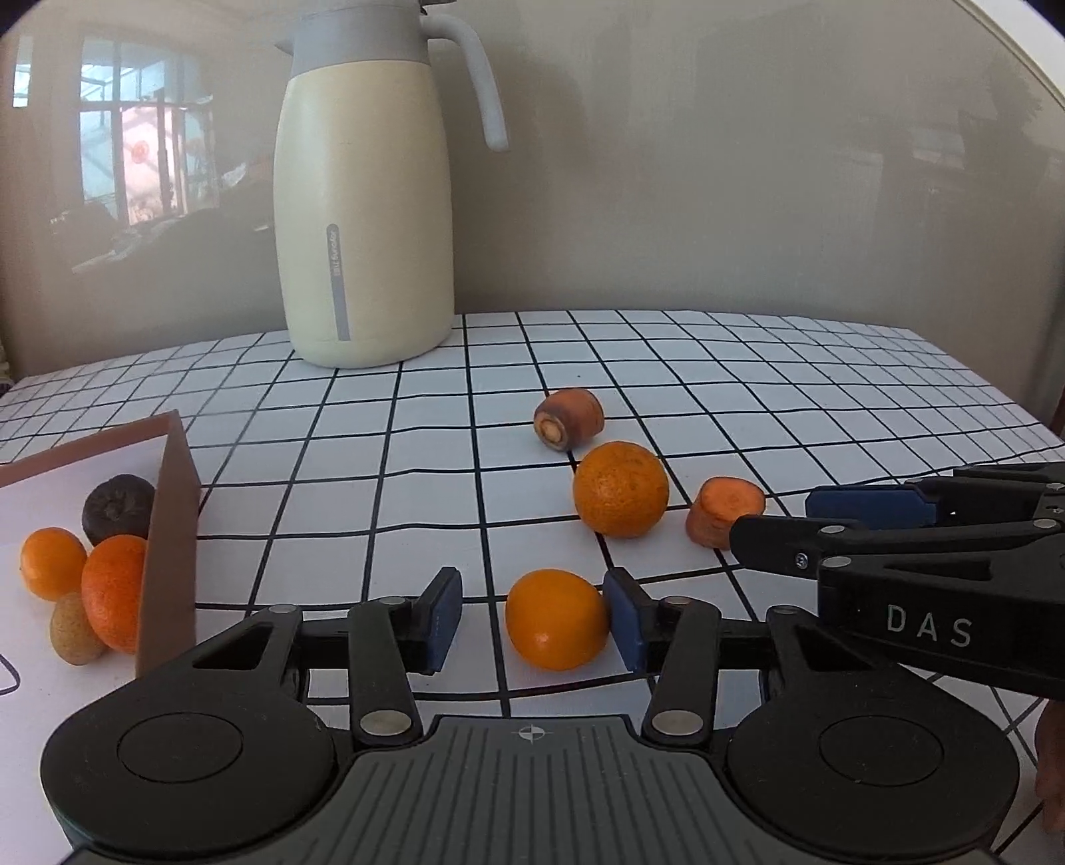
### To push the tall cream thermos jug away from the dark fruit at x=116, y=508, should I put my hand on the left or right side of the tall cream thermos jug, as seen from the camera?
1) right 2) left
2)

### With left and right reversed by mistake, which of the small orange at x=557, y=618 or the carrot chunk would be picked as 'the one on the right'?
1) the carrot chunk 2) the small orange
2)

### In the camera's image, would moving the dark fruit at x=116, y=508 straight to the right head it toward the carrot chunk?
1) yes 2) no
1)

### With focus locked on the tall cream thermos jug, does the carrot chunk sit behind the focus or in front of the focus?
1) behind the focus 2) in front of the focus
2)

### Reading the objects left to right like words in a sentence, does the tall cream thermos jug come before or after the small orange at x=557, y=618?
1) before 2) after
1)

